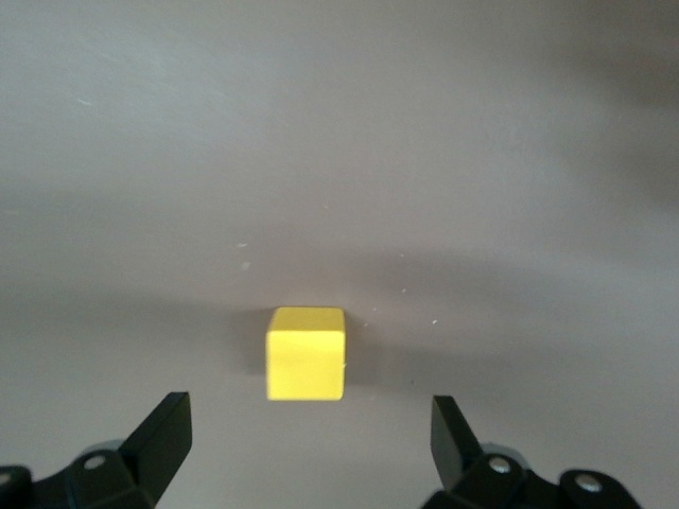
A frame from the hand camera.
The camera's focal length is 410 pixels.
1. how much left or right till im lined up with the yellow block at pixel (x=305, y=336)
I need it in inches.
Left 0.5 in.
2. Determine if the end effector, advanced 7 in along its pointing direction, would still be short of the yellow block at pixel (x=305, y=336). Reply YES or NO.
NO.
